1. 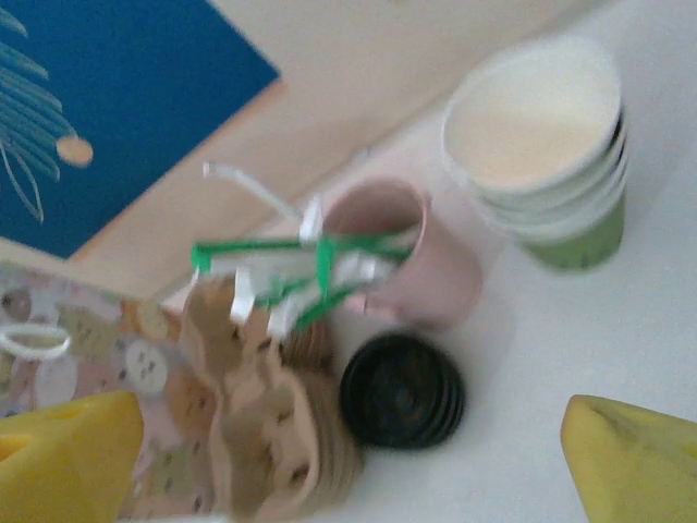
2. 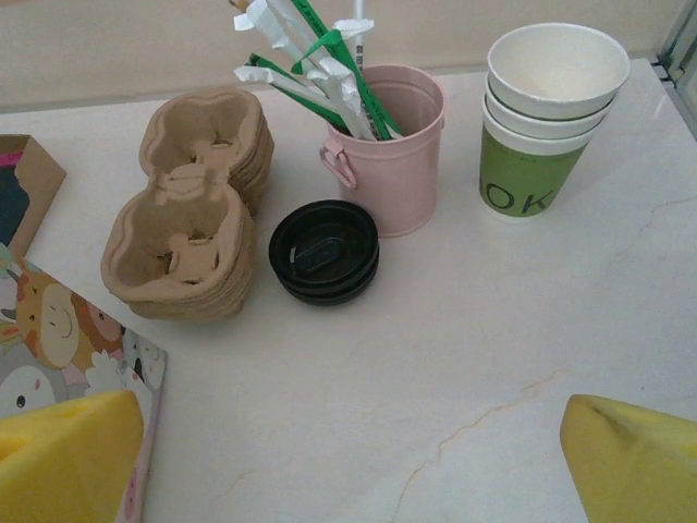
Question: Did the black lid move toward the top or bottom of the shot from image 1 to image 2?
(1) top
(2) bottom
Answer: (1)

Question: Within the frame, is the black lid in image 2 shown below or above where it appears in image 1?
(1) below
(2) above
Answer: (2)

